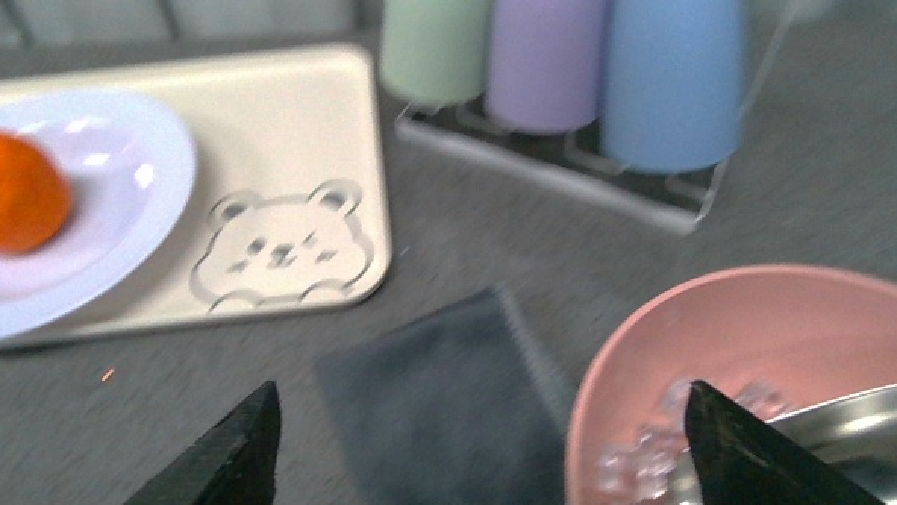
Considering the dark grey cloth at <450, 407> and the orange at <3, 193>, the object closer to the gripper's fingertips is the dark grey cloth.
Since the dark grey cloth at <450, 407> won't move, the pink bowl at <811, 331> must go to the left in the image to meet it.
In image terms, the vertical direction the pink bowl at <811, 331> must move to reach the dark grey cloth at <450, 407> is down.
